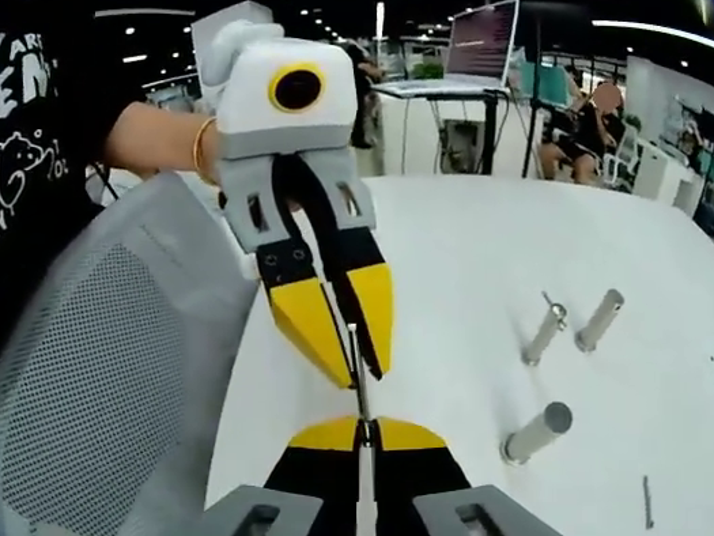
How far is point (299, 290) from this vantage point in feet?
0.371

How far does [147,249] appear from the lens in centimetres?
21.0

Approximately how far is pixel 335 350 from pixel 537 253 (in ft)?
1.035

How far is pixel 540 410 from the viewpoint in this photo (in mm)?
167

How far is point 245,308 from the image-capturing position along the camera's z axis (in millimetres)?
292

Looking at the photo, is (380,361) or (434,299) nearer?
(380,361)

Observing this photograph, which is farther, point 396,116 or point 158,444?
point 396,116

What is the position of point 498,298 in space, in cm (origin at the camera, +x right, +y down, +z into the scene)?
(14.0, 2.8, 26.1)

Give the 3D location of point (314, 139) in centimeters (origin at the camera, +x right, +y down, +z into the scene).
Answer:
(-2.3, -7.2, 14.8)

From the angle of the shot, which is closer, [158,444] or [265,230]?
[265,230]

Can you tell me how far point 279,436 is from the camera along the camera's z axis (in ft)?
0.573

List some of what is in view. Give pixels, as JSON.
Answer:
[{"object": "mesh chair", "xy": [105, 367]}]

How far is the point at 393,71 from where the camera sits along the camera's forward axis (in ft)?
11.535

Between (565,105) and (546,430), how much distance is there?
72.18 inches

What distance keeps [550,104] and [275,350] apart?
185.6 centimetres

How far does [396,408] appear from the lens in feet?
0.612

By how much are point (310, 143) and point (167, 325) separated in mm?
199

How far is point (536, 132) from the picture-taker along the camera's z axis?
1.601 meters
